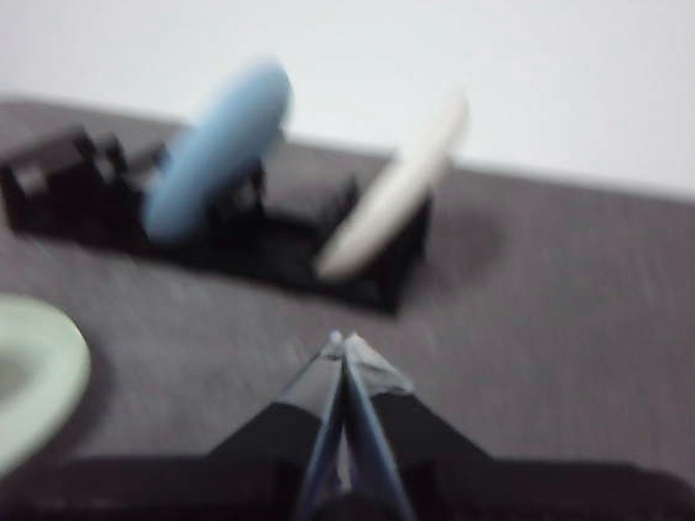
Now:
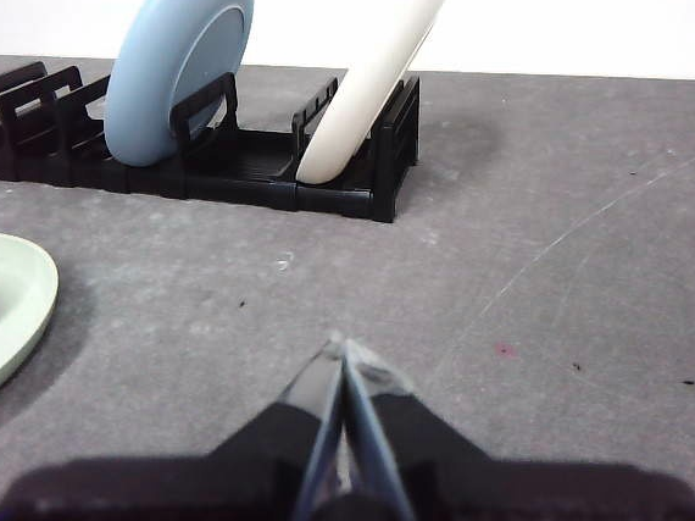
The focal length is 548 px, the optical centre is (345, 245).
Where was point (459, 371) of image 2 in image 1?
hidden
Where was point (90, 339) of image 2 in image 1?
[109, 413]
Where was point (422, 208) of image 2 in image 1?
[425, 304]
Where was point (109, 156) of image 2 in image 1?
[139, 230]
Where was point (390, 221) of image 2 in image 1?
[393, 315]
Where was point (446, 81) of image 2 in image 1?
[456, 178]
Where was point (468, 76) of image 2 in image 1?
[477, 170]
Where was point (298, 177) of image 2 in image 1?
[311, 268]
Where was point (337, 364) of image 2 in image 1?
on the gripper
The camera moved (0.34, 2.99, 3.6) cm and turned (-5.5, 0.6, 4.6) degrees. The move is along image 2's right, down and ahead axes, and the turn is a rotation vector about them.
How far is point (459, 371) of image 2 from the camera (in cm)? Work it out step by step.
Same point in image 1: hidden, so can't triangulate
Estimated depth ≈ 29.2 cm
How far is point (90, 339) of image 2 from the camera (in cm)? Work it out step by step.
Same point in image 1: (109, 413)
Lens distortion: small
Corrected for the turn = (109, 413) rotated by (5.5, -0.6, -4.6) degrees = (120, 376)
Parallax in y = 376 - 339 = 37 px
Pixels from centre = 376 - 245 = 131 px
Depth = (focal length × move down - pixels from centre × move ahead) / parallax = (548 × 2.99 - 131 × 3.6) / 37 = (1638.52 - 471.6) / 37 = 1166.92 / 37 = 31.5 cm
